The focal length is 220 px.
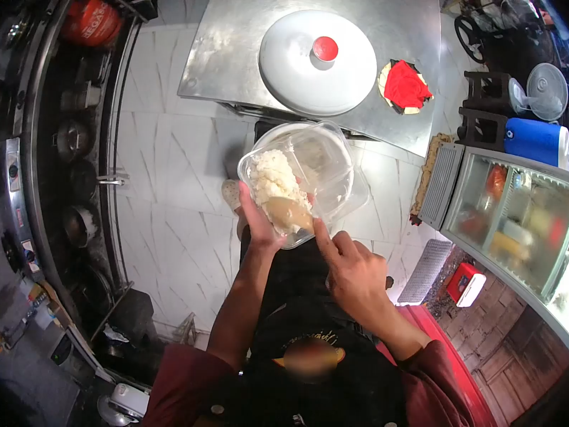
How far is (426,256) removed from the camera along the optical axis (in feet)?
5.077

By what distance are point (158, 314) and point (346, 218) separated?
182.0 centimetres

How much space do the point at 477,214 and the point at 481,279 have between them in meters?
1.540

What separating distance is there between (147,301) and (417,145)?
6.898 feet

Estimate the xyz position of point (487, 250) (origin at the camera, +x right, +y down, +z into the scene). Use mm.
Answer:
(1126, 222, 801)

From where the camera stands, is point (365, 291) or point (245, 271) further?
point (245, 271)

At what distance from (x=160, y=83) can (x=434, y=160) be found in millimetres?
1885

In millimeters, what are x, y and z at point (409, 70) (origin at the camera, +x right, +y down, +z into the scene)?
(323, -363, 402)

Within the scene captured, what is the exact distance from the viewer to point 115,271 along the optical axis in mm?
1249

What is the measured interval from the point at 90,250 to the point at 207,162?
42.74 inches

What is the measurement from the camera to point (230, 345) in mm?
347

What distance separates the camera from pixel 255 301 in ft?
1.319

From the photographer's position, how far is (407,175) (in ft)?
4.364

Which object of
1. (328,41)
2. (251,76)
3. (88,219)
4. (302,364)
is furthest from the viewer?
(88,219)

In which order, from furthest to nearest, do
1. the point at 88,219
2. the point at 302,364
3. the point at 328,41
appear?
the point at 88,219, the point at 328,41, the point at 302,364

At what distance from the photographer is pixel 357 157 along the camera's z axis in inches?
50.77

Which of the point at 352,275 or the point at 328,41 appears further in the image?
the point at 328,41

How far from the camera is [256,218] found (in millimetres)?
376

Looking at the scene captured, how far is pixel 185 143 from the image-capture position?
1175mm

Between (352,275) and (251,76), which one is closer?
(352,275)

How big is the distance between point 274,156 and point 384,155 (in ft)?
3.788

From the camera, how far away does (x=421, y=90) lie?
411 millimetres

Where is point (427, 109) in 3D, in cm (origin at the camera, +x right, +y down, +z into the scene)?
(39.1, -27.8, 44.9)
